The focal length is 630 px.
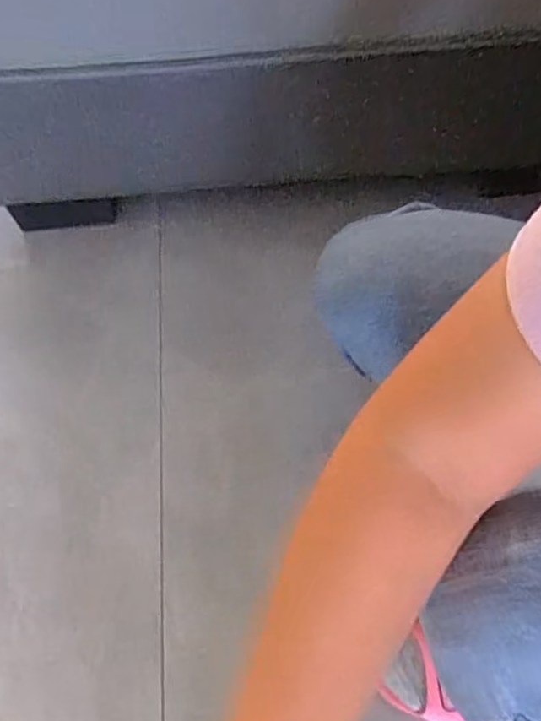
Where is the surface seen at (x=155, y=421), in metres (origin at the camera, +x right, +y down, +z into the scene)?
(-0.150, 0.078, 0.783)

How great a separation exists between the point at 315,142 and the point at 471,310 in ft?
1.94

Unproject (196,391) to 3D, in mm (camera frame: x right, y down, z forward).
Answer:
(-102, 40, 809)

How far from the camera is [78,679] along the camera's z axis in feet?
2.00

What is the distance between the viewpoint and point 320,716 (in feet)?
0.92

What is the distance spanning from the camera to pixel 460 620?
30.6 centimetres

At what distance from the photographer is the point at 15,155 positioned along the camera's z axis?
76.3cm

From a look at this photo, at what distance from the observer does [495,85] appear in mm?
731

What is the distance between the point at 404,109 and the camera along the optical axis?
30.08 inches

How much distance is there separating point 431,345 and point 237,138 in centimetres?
57.8

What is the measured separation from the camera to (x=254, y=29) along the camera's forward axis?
62.7 centimetres

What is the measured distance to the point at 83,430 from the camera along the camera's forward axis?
770 mm

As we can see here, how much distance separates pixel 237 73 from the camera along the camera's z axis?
668 millimetres

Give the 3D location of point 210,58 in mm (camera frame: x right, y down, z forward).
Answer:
(-66, -310, 644)
